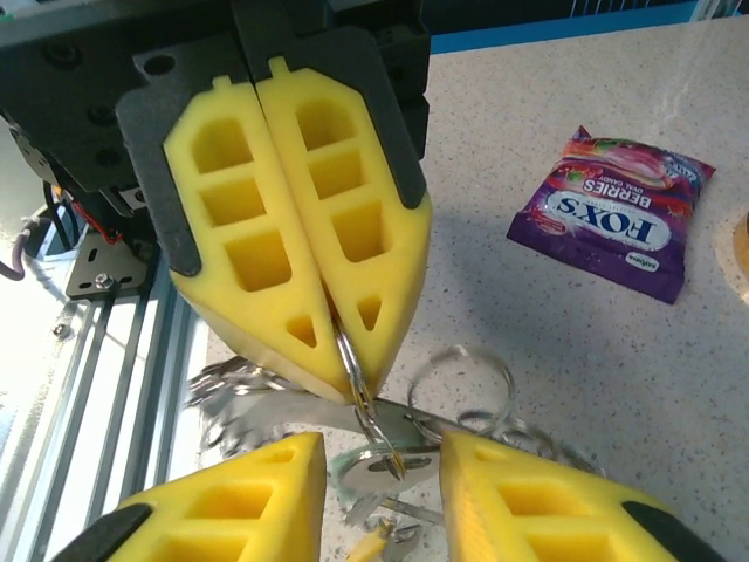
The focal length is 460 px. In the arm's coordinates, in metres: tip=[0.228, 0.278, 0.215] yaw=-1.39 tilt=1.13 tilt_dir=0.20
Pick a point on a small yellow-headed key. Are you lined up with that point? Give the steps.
Small yellow-headed key: at (372, 542)
Spot straight below the gripper: below the image
Offset right in the image ≈ -0.013 m
Offset up in the image ≈ 0.015 m
Image right, in the arm's axes = (cos(yaw), sin(yaw)) = (cos(-1.39), sin(-1.39)) = (0.180, -0.984)
Image up, in the arm's axes = (-sin(yaw), cos(yaw)) = (0.984, 0.180)
Move = offset right * image right + offset up * image up = -0.013 * (0.180, -0.984) + 0.015 * (0.984, 0.180) = (0.012, 0.015) m
Target = tip + move = (0.228, 0.278) + (0.012, 0.015) = (0.240, 0.293) m
Distance to move = sqrt(0.012^2 + 0.015^2) = 0.019 m
Lined up (within 0.02 m)? 0.019 < 0.02, so yes
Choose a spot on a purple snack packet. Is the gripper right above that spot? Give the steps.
Purple snack packet: at (614, 216)
Spot straight below the gripper: below the image
Offset right in the image ≈ 0.185 m
Offset up in the image ≈ 0.244 m
Image right, in the arm's axes = (cos(yaw), sin(yaw)) = (cos(-1.39), sin(-1.39)) = (0.180, -0.984)
Image up, in the arm's axes = (-sin(yaw), cos(yaw)) = (0.984, 0.180)
Move = offset right * image right + offset up * image up = 0.185 * (0.180, -0.984) + 0.244 * (0.984, 0.180) = (0.273, -0.138) m
Target = tip + move = (0.228, 0.278) + (0.273, -0.138) = (0.501, 0.140) m
Distance to move = sqrt(0.273^2 + (-0.138)^2) = 0.306 m
Lined up (within 0.02 m)? 0.306 >= 0.02, so no
